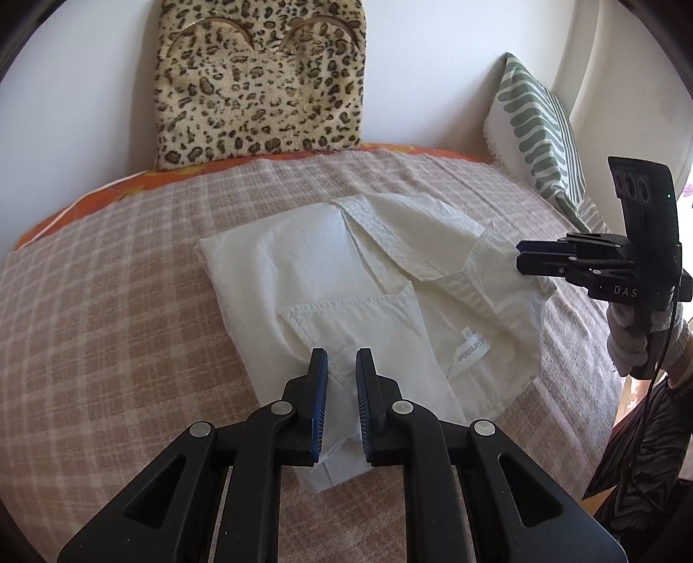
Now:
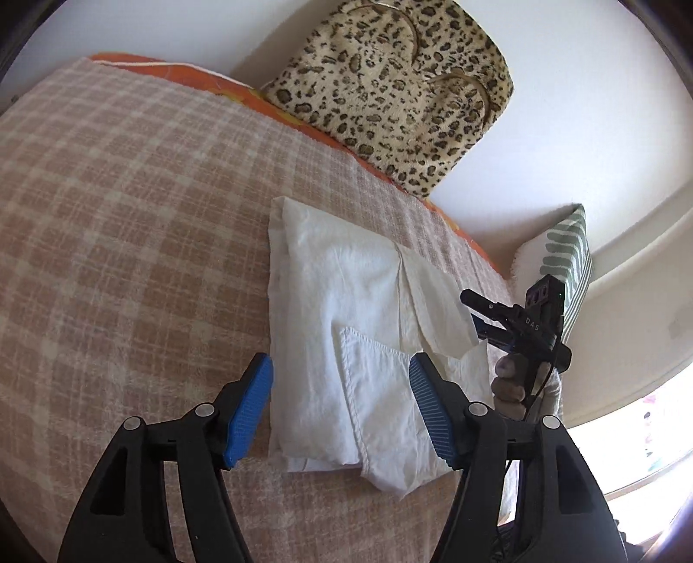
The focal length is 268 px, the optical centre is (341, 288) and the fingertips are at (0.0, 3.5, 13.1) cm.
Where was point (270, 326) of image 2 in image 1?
[242, 362]
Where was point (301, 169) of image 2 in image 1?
[216, 205]
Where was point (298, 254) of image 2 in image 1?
[222, 278]
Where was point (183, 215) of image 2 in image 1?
[135, 317]
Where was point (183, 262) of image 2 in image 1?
[150, 355]
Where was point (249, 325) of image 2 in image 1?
[225, 373]
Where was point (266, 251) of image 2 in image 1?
[212, 298]
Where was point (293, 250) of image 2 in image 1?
[217, 277]
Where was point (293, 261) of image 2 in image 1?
[220, 288]
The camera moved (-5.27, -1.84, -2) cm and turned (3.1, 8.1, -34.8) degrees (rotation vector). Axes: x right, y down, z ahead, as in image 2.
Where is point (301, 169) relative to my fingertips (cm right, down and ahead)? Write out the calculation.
Match in image 1: (216, 205)
Lens distortion: significant, but it mostly cancels in the depth
With the camera's turn undone = (216, 205) rotated by (-3.1, -8.1, 34.8) degrees = (243, 146)
Parallax in x = 243 − 301 = -58 px
Pixels from centre = 243 − 341 = -98 px
Depth = (focal length × move right − pixels from centre × move ahead) ÷ parallax = (268 × (-5.27) − (-98) × (-2)) ÷ (-58) = (-1412.36 − 196) ÷ (-58) = -1608.36 ÷ (-58) = 27.7 cm
Right of the camera ≈ -4.5 cm
Down from the camera ≈ -13.4 cm
Offset = (right, down, depth) − fingertips = (-4.5, -13.4, 27.7) − (0.0, 3.5, 13.1) = (-4.5, -16.9, 14.6) cm
Between the fingers? no
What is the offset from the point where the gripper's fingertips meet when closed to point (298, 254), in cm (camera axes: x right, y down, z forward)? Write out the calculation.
Match in image 1: (222, 278)
Lens distortion: small
With the camera's turn undone = (222, 278) rotated by (-3.1, -8.1, 34.8) degrees = (202, 209)
Parallax in x = 202 − 298 = -96 px
Pixels from centre = 202 − 341 = -139 px
Depth = (focal length × move right − pixels from centre × move ahead) ÷ parallax = (268 × (-5.27) − (-139) × (-2)) ÷ (-96) = (-1412.36 − 278) ÷ (-96) = -1690.36 ÷ (-96) = 17.6 cm
Right of the camera = (x − centre x) × depth ÷ focal length = (298 − 341) × 17.6 ÷ 268 = -2.8 cm
Down from the camera = (y − centre y) × depth ÷ focal length = (254 − 288) × 17.6 ÷ 268 = -2.2 cm
Offset = (right, down, depth) − fingertips = (-2.8, -2.2, 17.6) − (0.0, 3.5, 13.1) = (-2.8, -5.7, 4.5) cm
Between the fingers? no
